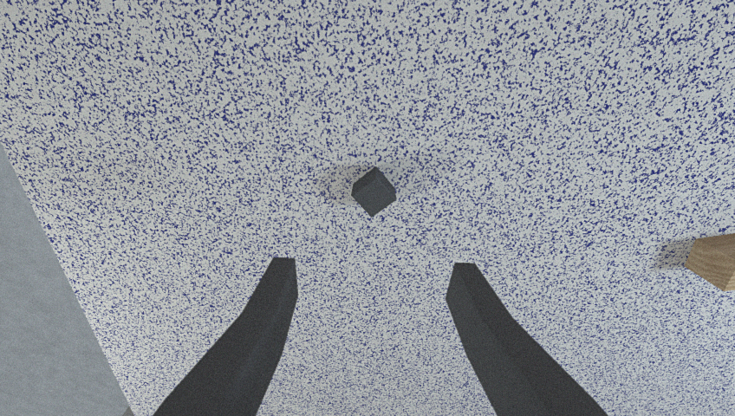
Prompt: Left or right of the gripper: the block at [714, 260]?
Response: My answer: right.

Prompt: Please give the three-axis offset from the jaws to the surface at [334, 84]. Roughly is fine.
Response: Go 1 inch to the left, 3 inches up and 5 inches forward.

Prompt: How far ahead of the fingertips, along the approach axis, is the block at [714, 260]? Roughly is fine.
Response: 4 inches along the approach axis.

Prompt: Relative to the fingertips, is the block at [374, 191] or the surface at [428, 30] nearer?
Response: My pick is the block at [374, 191].

